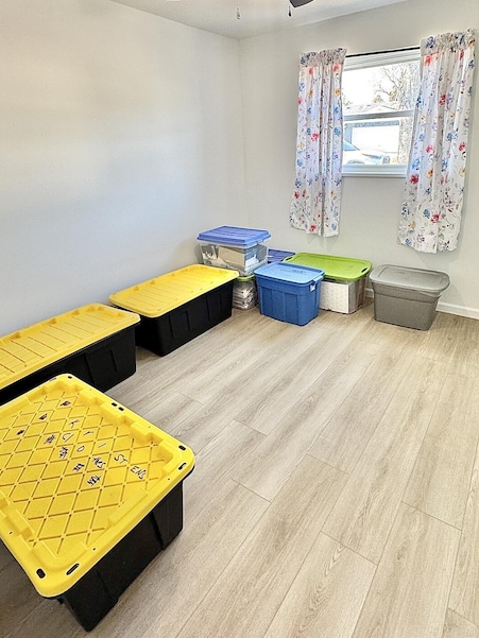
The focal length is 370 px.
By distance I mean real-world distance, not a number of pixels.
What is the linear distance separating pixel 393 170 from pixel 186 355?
7.14 feet

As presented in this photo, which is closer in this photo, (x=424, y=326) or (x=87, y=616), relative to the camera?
(x=87, y=616)

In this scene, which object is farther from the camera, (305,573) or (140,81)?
(140,81)

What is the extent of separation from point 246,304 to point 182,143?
1.48 metres

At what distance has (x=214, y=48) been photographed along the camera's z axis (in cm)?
305

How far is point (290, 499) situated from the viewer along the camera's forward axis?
160 cm

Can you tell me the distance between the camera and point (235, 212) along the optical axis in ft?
12.3

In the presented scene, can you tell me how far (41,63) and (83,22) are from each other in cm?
41

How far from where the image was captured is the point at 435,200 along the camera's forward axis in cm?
262

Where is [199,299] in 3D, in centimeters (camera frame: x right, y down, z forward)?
(-29, -16, 282)

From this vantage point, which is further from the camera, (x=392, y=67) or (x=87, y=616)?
(x=392, y=67)

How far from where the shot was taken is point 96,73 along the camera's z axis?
7.74ft

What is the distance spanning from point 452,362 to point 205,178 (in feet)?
8.26

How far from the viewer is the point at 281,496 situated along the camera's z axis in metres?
1.61

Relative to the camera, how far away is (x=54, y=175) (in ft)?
7.62

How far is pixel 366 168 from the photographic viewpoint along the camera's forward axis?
294 cm

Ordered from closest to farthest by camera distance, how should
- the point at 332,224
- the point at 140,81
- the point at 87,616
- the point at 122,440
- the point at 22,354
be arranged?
1. the point at 87,616
2. the point at 122,440
3. the point at 22,354
4. the point at 140,81
5. the point at 332,224

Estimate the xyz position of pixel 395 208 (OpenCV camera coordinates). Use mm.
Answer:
(1300, -927, 2907)

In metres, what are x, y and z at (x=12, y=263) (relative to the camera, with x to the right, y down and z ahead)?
(-1.35, -0.35, 2.28)

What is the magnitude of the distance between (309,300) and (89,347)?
1.62 m

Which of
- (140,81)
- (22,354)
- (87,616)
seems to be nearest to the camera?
(87,616)

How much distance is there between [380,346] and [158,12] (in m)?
2.89

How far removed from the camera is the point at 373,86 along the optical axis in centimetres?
275
